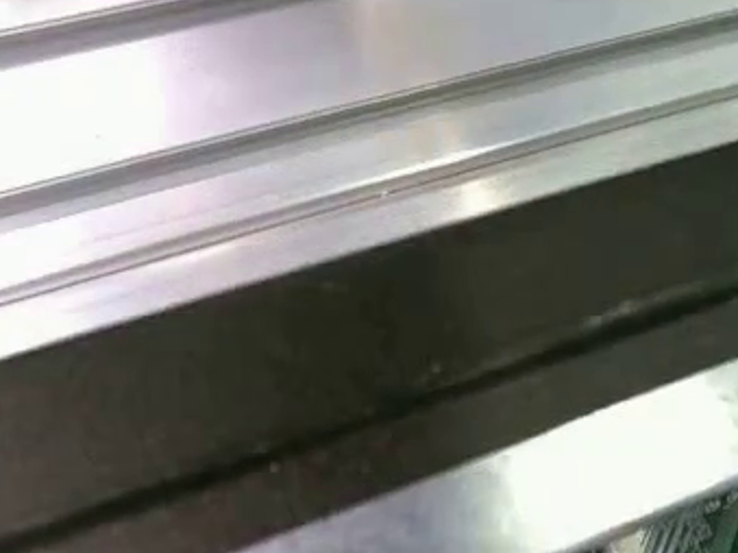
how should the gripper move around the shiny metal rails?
Slowly, without scraping the surface.
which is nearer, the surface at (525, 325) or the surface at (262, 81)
The surface at (525, 325).
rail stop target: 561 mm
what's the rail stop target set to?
The rail stop target is 561 mm.
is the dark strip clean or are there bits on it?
It has a few small light specks on it.
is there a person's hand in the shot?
No, there's no hand in view.
